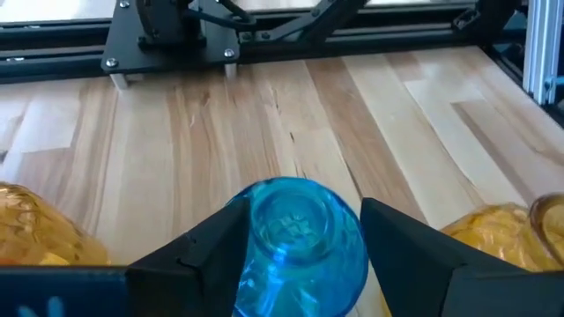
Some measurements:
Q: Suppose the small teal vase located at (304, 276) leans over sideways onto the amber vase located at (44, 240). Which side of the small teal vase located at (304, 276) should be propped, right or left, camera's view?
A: left
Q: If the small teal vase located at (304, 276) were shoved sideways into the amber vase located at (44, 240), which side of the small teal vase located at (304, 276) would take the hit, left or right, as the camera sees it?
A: left
